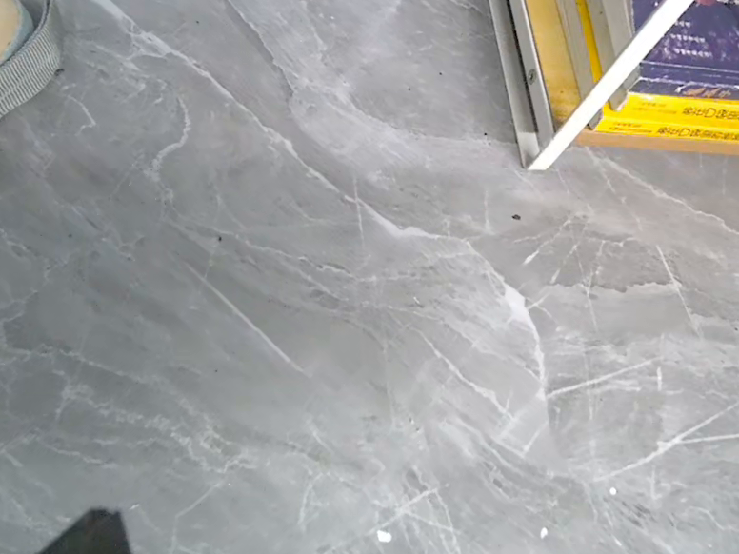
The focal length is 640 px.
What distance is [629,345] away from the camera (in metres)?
0.32

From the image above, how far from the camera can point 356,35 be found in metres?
0.34

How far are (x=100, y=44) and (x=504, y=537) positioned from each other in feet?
0.90

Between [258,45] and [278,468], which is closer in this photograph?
[278,468]

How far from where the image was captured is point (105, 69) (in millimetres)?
304

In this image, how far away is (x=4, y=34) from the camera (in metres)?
0.26

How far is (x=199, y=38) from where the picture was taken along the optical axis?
320 mm

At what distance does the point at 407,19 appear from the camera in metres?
0.36

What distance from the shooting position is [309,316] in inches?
11.33

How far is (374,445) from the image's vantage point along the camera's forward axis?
0.28m

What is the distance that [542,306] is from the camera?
0.32m

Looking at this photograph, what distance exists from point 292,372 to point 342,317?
3.1cm

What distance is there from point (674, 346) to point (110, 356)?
266mm

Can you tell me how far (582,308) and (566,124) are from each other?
0.09 meters

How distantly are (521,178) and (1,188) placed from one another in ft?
0.79

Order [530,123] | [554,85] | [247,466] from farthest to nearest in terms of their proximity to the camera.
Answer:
[530,123] > [554,85] > [247,466]

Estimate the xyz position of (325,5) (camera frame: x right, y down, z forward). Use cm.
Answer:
(-2.4, -14.3, 34.6)

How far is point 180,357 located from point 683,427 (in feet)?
0.78

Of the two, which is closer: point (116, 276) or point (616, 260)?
point (116, 276)

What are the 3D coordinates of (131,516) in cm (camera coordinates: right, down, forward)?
(-8.2, 7.7, 25.1)

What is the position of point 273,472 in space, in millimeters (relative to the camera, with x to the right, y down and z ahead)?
(-35, 69, 266)

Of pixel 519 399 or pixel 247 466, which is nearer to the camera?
pixel 247 466

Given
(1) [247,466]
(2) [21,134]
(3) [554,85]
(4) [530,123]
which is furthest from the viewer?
(4) [530,123]
